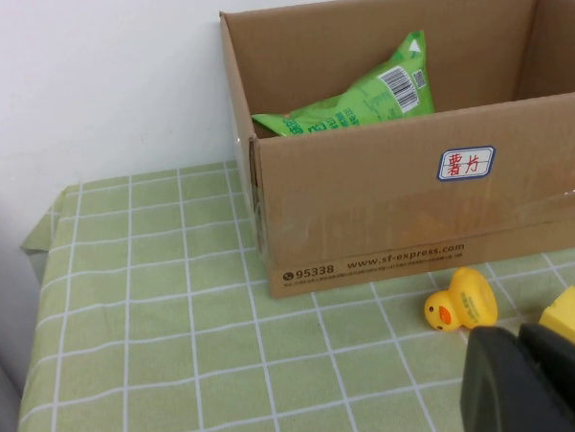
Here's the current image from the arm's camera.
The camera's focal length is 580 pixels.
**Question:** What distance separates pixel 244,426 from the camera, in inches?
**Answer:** ~15.1 in

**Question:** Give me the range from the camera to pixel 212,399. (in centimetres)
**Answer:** ~40.0 cm

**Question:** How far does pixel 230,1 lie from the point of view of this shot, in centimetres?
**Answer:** ~52.4 cm

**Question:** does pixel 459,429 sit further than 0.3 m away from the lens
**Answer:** yep

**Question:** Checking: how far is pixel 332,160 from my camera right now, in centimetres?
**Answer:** ~37.5 cm

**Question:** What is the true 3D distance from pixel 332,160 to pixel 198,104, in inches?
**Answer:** ~10.0 in

